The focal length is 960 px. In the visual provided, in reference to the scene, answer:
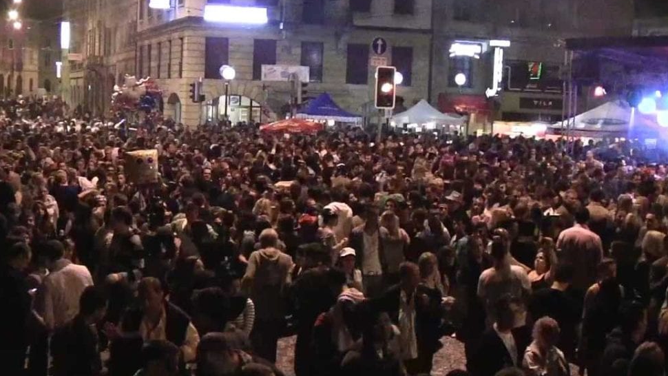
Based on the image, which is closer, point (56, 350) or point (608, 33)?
point (56, 350)

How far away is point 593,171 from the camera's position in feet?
55.4

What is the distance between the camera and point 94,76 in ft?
227

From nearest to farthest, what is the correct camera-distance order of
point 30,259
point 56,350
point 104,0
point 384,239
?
point 56,350
point 30,259
point 384,239
point 104,0

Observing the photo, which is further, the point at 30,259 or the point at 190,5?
the point at 190,5

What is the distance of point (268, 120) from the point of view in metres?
45.6

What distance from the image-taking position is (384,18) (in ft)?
159

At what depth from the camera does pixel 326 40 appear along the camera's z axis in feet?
155

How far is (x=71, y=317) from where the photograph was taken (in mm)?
7084

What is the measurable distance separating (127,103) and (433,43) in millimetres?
17276

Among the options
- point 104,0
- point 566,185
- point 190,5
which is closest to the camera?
point 566,185

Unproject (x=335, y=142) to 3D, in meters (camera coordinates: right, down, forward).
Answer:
(0.03, -1.12, 23.71)

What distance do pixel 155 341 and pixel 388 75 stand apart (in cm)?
1027

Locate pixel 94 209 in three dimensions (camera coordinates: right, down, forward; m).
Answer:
(-2.66, 0.24, 10.66)

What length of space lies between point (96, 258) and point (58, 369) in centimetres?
323

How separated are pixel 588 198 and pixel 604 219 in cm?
182

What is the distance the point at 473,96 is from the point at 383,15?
626cm

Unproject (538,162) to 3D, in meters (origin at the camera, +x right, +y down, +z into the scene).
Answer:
(4.26, -0.54, 19.98)

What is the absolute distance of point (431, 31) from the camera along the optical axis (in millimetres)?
49602

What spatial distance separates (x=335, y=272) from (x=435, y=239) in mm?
3135

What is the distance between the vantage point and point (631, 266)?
8715 mm

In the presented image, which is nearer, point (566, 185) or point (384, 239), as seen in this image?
point (384, 239)

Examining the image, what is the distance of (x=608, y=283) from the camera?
7.38 meters
